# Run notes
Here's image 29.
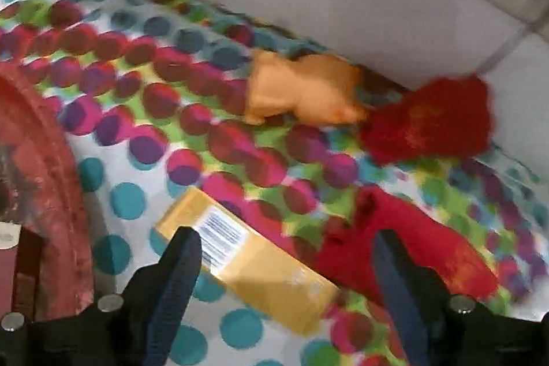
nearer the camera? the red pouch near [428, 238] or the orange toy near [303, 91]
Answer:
red pouch
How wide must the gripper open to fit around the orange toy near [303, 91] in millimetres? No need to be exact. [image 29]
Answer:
46
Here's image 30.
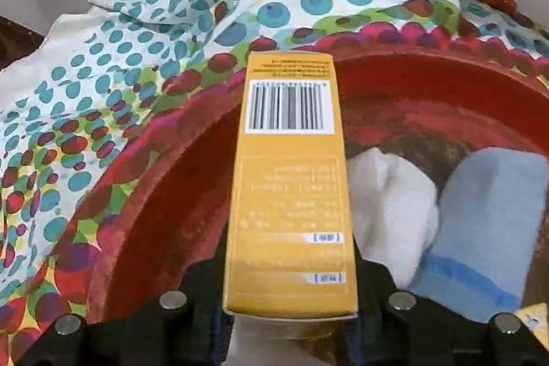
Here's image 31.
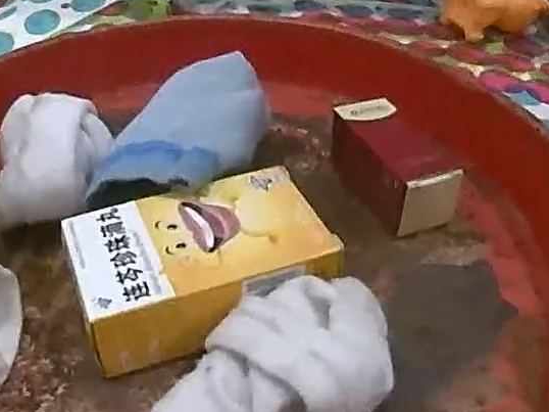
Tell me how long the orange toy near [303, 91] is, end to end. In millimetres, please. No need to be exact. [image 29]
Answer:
75
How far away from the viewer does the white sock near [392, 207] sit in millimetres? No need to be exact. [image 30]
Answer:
138
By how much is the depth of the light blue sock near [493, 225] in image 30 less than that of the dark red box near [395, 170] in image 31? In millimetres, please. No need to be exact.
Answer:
103
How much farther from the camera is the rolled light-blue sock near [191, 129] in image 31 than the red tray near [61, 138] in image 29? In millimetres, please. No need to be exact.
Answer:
61
